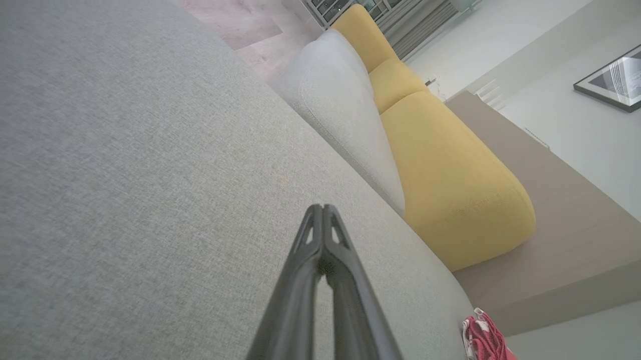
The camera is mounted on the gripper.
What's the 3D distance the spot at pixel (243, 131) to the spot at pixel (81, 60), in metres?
approx 0.144 m
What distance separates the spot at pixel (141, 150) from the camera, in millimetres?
About 177 mm.
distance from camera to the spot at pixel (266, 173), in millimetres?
Roughly 266 mm from the viewpoint.
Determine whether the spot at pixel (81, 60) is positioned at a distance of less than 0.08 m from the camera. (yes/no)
No.
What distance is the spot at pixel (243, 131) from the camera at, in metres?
Looks like 0.279 m.
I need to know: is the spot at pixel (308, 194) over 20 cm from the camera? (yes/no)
Yes.
